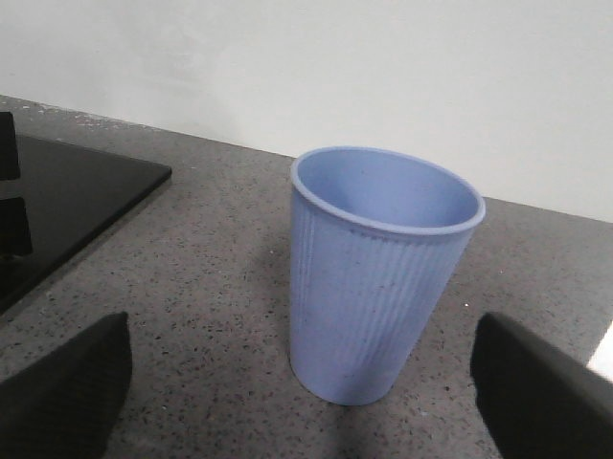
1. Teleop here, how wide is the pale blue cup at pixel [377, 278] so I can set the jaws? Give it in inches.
2.6 in.
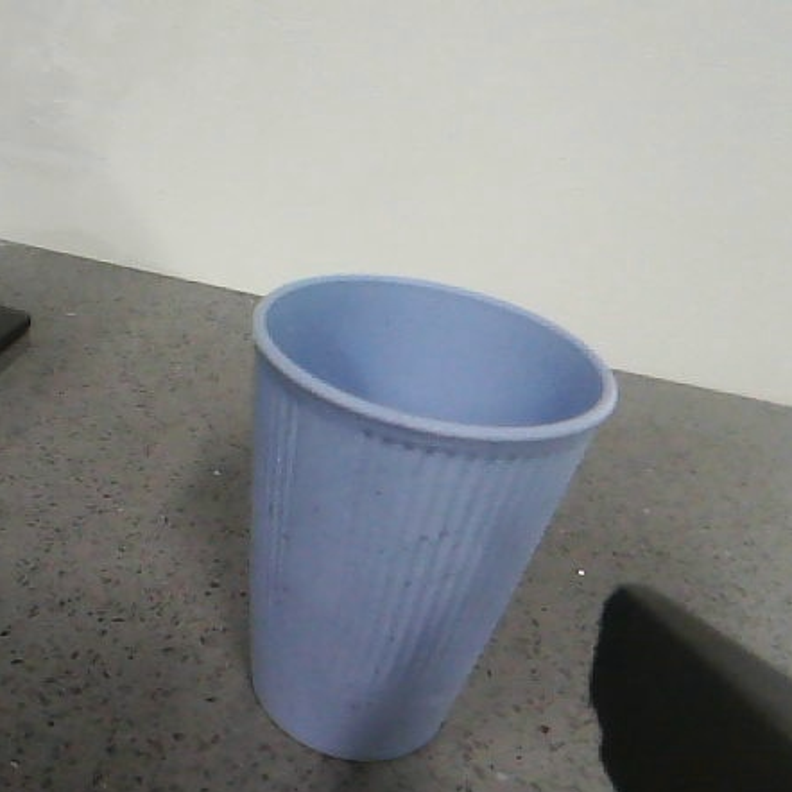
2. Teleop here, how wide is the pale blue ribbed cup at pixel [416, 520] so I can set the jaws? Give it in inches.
2.5 in.
